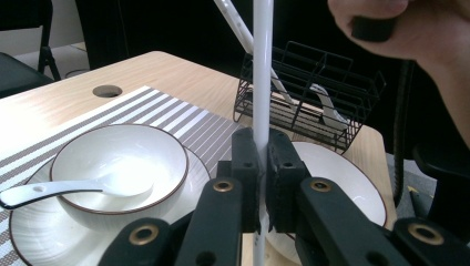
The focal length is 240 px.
Input: From the camera's angle, does the handle near (373,30) head right if it's pushed at the short white ceramic spoon near (118,185)?
a. yes b. no
Output: b.
Input: If you read the image row by row starting at the bottom edge, which of the short white ceramic spoon near (118,185) or the handle near (373,30) comes up first?
a. the handle b. the short white ceramic spoon
Output: b.
Input: If a cord tied at the lens exactly reached the handle near (373,30), would it be too short for the short white ceramic spoon near (118,185)?
a. no b. yes
Output: b.
Input: Treating the picture as a map oriented with north at the top, which is further south: the short white ceramic spoon near (118,185) or the handle near (373,30)?
a. the short white ceramic spoon b. the handle
Output: a.
Input: A tight bounding box around the short white ceramic spoon near (118,185) must grow to also include the handle near (373,30). Which side edge has to be pushed outward, the left or right one?
a. left b. right
Output: b.
Input: Does hugging the left side of the frame give more or less clearance from the saucer near (52,242) than hugging the right side?
a. more b. less
Output: b.
